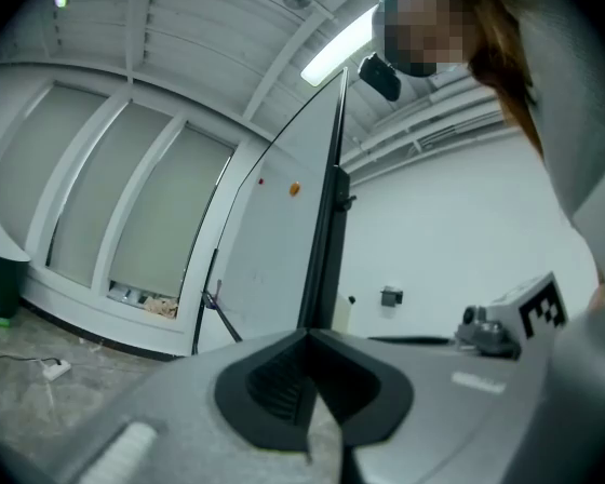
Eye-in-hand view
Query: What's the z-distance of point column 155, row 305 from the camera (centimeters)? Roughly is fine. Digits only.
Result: 107
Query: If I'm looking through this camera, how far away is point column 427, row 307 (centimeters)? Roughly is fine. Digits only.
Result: 100
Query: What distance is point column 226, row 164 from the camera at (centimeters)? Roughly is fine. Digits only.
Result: 174
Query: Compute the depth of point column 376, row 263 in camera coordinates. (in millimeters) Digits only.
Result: 1502
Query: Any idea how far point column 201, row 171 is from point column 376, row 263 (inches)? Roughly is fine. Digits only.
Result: 82
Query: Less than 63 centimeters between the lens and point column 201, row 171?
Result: no
